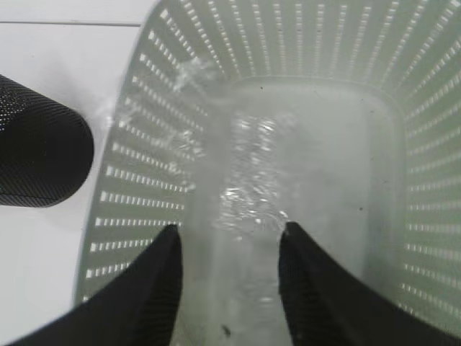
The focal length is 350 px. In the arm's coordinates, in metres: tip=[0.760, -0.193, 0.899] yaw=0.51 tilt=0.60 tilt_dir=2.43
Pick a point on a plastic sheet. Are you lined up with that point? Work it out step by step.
Plastic sheet: pixel (248, 187)
Where the gripper would land if it went straight down: (264, 220)
Offset right in the picture ≈ -0.010 m
Offset up in the picture ≈ 0.021 m
Picture right, in the arm's axes = (cos(yaw), sin(yaw)) = (cos(0.51), sin(0.51)) = (0.873, 0.488)
Picture up, in the arm's axes = (-sin(yaw), cos(yaw)) = (-0.488, 0.873)
Move = offset right × picture right + offset up × picture up = -0.010 × (0.873, 0.488) + 0.021 × (-0.488, 0.873) = (-0.019, 0.013) m
Target = tip + move = (0.760, -0.193) + (-0.019, 0.013) = (0.741, -0.180) m
Length of the move = √((-0.019)² + 0.013²) = 0.023 m
Lined up (within 0.02 m)? 0.023 ≥ 0.02, so no
